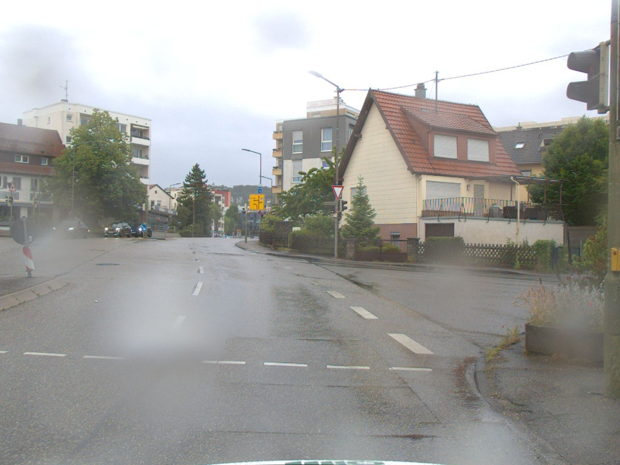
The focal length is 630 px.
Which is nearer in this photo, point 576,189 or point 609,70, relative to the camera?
point 609,70

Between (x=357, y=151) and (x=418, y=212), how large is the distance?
262 inches

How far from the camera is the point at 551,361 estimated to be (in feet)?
22.9

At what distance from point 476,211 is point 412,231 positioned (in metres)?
4.27

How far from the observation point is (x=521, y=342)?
813 centimetres

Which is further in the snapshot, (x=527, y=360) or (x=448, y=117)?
(x=448, y=117)

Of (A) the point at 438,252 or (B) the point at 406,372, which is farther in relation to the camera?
(A) the point at 438,252

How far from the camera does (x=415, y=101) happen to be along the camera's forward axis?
121 ft

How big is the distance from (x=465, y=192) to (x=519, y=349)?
27.3 meters

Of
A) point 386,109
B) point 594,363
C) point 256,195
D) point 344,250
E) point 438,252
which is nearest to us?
point 594,363

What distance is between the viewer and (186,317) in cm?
1040

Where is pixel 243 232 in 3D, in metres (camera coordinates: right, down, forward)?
(-6.57, -0.03, 62.20)

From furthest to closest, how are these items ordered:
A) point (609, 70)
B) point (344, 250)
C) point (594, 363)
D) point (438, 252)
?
point (344, 250), point (438, 252), point (594, 363), point (609, 70)

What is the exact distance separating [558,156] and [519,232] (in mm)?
11400

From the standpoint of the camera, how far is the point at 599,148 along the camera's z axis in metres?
39.6

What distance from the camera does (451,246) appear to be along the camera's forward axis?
27.8m

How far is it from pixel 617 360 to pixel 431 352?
112 inches

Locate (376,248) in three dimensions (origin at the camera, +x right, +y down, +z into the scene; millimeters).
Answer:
(3352, 744, 31494)

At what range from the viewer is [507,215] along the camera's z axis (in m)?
34.7

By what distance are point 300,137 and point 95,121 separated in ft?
86.2

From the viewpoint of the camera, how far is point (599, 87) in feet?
18.6

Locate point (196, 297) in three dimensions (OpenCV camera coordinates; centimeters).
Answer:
(-239, 131, 1314)

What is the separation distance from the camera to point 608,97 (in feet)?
18.8
